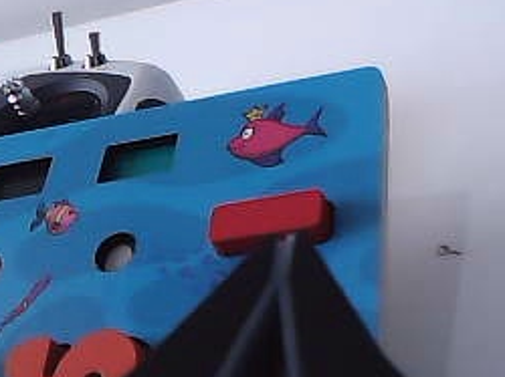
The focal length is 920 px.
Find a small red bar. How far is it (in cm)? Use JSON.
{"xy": [271, 216], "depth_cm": 24.5}
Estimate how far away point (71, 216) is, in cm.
27.9
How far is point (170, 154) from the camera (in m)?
0.287
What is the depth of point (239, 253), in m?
0.249
